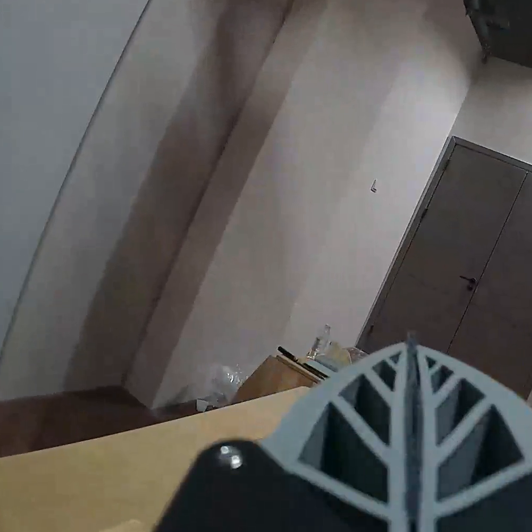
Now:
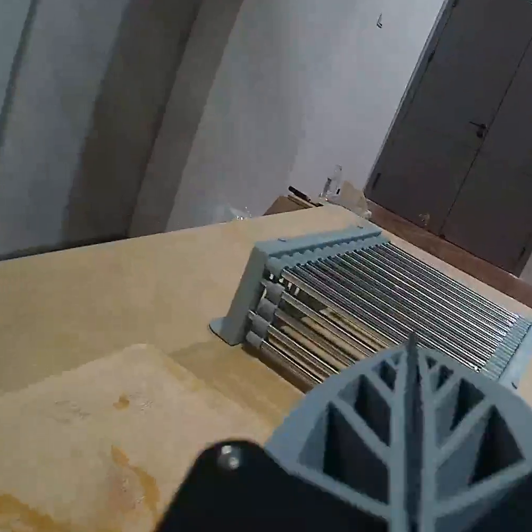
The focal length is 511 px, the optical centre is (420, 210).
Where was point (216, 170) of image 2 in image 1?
[211, 330]
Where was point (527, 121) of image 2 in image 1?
[514, 275]
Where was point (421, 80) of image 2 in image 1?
[415, 236]
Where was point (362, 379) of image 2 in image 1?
on the gripper
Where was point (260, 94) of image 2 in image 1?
[257, 262]
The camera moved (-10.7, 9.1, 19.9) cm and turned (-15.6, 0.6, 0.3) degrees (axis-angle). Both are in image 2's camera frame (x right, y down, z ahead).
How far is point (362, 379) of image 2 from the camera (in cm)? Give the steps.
In image 1: it moves with the camera, so can't triangulate
Depth ≈ 9.7 cm
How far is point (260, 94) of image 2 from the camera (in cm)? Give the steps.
In image 1: (257, 262)
Lens distortion: small
With the camera's turn undone = (257, 262) rotated by (15.6, -0.6, -0.3) degrees = (249, 123)
Shift in y = 123 − 94 = 29 px
Pixels from centre = 123 − 210 = -87 px
Depth = (focal length × move down − pixels from centre × move ahead) ÷ shift = (511 × 9.1 − (-87) × 19.9) ÷ 29 = (4650.1 − (-1731.3)) ÷ 29 = 6381.4 ÷ 29 = 220.0 cm
